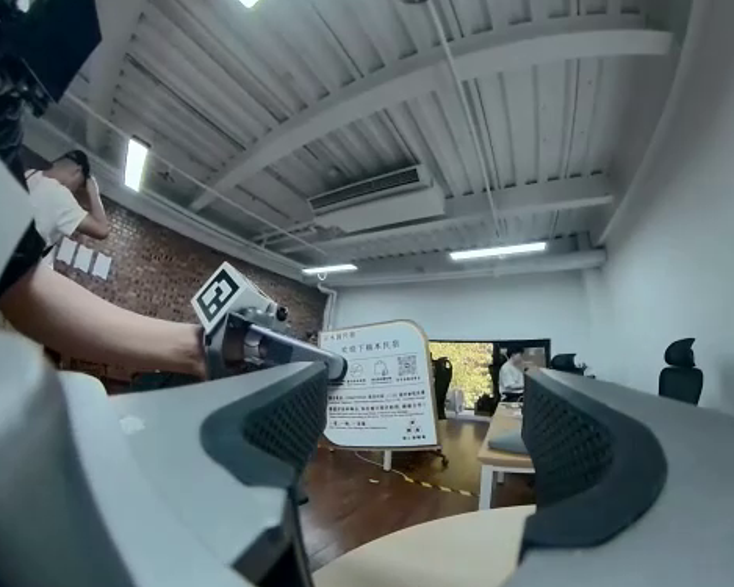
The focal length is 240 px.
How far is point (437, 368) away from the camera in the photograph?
2453mm

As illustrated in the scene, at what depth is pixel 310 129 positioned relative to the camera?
1502 millimetres

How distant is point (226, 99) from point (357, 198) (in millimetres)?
1505

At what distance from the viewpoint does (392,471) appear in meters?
1.993

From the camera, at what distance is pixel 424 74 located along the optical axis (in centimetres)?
93.3

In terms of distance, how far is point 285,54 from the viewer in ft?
3.697

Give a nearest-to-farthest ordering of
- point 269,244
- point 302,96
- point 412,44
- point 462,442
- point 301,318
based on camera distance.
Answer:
point 412,44, point 302,96, point 462,442, point 269,244, point 301,318

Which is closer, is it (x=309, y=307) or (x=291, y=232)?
(x=291, y=232)

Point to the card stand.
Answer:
(379,385)

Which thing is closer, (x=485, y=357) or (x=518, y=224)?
(x=518, y=224)

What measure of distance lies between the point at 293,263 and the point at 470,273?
325.1 centimetres

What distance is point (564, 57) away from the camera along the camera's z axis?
547 mm

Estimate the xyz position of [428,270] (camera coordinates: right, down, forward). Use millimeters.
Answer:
(998, -377, 3792)

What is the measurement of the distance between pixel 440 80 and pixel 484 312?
11.411ft

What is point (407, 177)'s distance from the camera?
185.5cm

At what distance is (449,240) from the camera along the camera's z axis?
348.3 cm

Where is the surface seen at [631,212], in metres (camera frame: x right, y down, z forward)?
(2.480, -0.693, 1.281)

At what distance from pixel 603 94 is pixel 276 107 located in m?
2.572
